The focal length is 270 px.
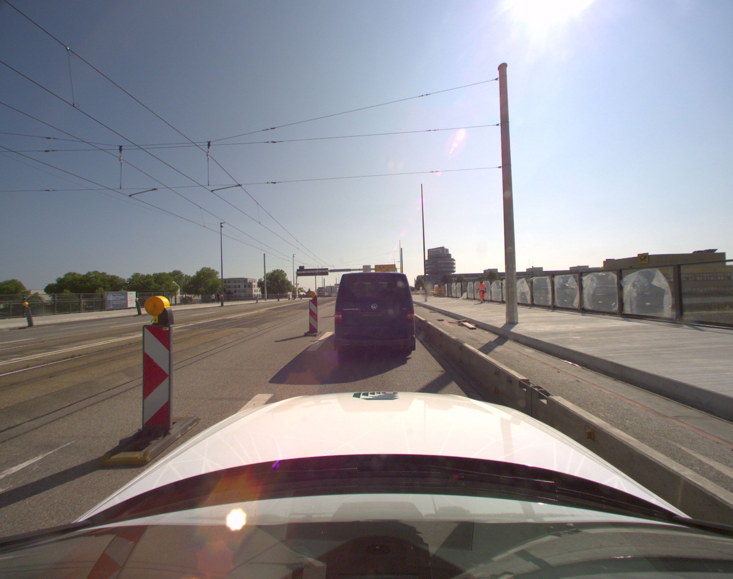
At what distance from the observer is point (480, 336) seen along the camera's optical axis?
29.0 ft

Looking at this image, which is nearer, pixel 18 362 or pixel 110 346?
pixel 18 362

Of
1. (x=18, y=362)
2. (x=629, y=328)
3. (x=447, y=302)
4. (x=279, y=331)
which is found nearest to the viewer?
(x=18, y=362)

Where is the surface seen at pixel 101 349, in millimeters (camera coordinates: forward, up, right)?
(6673, -1480, -6560)

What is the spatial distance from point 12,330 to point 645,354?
85.6ft

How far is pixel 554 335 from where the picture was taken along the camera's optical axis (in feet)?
24.7

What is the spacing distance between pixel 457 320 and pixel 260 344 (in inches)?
352

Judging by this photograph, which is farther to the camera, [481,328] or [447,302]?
[447,302]

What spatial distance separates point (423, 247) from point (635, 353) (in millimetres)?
23552

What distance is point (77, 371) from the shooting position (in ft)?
15.9

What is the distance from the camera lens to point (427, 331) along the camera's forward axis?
27.0ft

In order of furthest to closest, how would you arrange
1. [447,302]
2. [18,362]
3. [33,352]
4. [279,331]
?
1. [447,302]
2. [279,331]
3. [33,352]
4. [18,362]

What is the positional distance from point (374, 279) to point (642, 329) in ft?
25.4

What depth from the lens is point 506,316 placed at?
10.4m

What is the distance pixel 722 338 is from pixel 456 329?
624 cm

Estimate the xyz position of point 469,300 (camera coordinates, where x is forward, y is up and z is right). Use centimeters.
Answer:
(2580, -114, 924)

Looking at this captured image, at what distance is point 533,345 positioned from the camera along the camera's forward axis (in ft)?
24.4

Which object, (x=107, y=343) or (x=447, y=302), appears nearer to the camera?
(x=107, y=343)

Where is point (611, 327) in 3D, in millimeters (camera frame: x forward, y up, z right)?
(8262, -1166, 7239)

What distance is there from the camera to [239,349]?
7192 millimetres

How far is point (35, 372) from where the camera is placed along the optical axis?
4.76 metres

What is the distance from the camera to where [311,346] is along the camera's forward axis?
24.6 ft

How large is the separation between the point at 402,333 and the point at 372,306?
852mm
